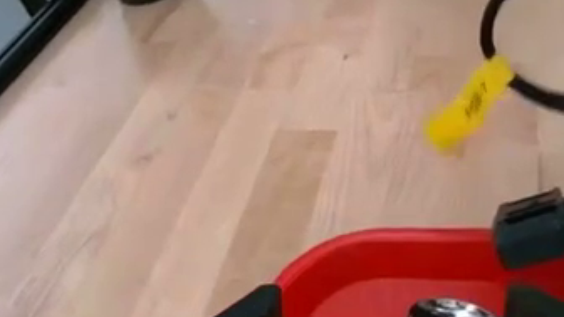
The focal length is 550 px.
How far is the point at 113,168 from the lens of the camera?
438 mm

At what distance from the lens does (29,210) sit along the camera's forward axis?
428mm

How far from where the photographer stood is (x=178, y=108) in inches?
18.68

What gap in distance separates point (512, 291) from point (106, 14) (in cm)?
61.0

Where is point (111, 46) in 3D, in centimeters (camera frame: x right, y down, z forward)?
(-16.7, -11.0, 57.8)

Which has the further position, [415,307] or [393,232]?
[393,232]

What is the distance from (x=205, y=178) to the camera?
1.324 feet

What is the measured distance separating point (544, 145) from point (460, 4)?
0.190m

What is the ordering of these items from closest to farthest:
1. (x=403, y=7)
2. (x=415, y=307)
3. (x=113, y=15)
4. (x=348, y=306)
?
(x=415, y=307) → (x=348, y=306) → (x=403, y=7) → (x=113, y=15)

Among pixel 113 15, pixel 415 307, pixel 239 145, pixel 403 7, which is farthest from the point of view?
pixel 113 15

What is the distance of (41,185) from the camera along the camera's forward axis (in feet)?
1.464

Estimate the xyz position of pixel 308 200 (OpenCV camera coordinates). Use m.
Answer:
(0.018, 0.028, 0.363)

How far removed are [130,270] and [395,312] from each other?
0.176m

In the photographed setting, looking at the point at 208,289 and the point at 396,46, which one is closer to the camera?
the point at 208,289

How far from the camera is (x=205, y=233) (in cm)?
36.5

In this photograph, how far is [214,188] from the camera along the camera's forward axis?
39.4 cm

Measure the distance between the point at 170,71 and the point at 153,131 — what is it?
0.083 metres

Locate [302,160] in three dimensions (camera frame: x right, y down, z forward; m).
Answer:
(0.016, 0.002, 0.391)

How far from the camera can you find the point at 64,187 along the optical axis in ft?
1.434

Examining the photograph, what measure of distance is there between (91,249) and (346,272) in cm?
18.3

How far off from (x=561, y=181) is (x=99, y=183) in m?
0.327

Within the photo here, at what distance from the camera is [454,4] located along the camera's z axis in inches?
19.19
